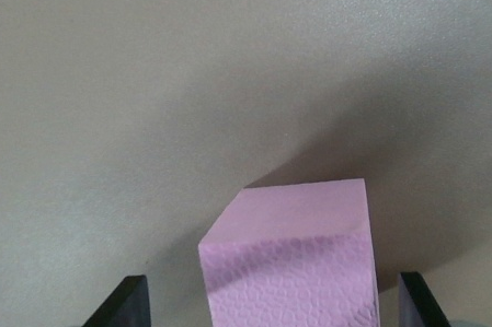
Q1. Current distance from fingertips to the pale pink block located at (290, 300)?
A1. 0.022 metres

